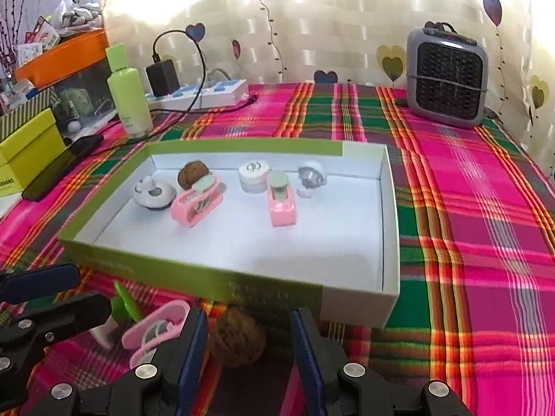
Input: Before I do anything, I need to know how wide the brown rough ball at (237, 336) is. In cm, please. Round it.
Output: 3
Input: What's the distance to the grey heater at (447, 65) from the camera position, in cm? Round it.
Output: 24
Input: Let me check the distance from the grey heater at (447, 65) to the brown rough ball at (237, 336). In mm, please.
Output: 388
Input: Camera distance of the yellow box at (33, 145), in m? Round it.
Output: 0.39
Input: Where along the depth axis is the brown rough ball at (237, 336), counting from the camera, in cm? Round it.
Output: 13
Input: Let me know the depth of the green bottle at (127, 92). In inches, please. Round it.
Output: 14
